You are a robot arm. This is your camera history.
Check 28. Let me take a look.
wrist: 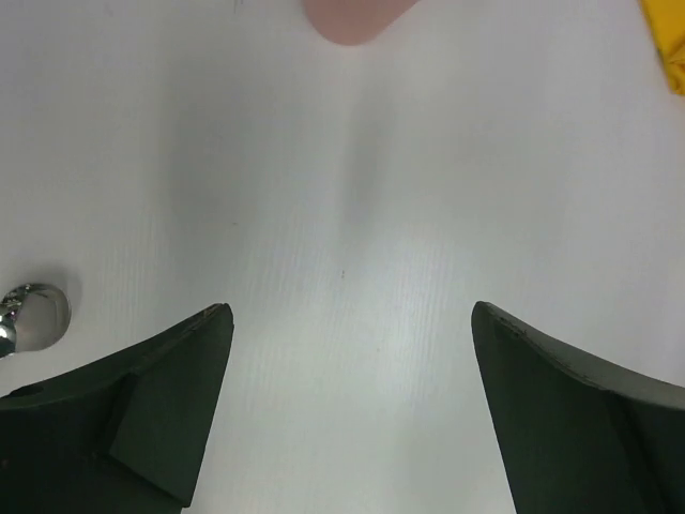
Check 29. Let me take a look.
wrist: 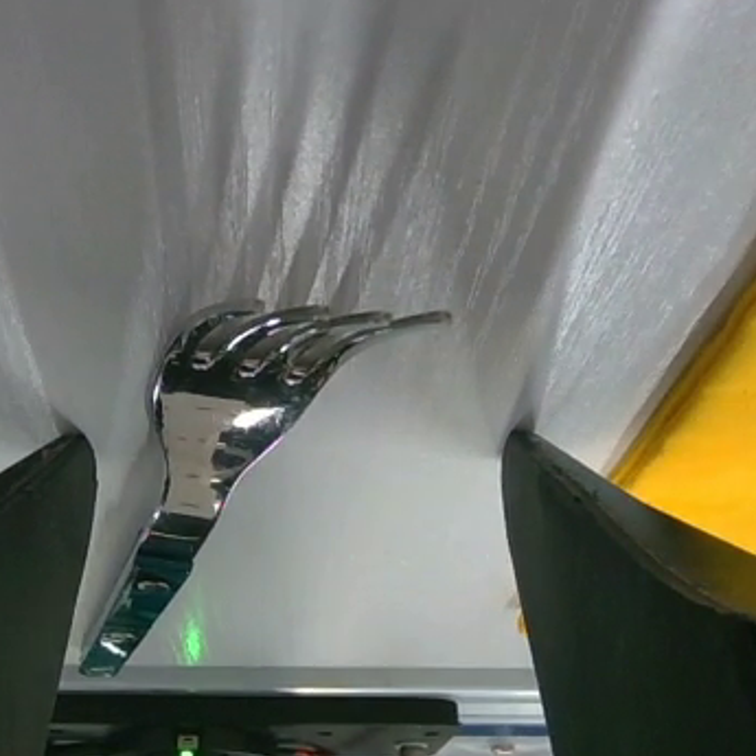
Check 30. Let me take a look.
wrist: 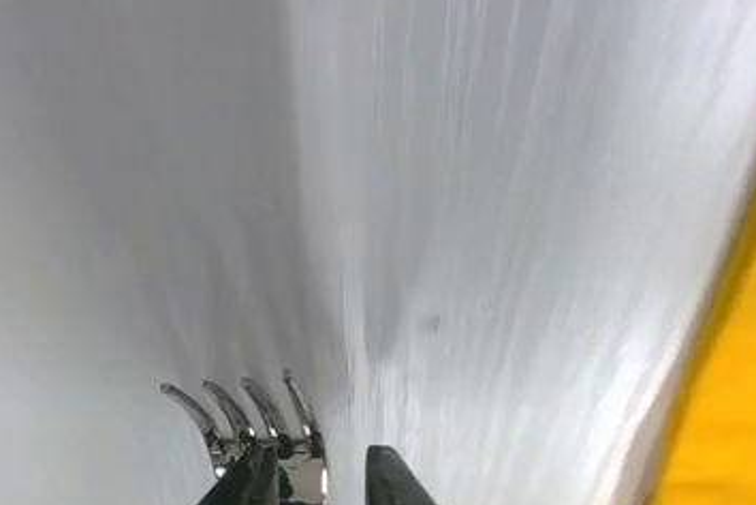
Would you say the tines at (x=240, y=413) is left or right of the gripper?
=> Left
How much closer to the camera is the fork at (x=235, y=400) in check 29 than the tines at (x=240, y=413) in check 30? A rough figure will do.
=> 40 mm
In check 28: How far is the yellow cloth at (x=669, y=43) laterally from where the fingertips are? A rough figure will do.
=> 251 mm right
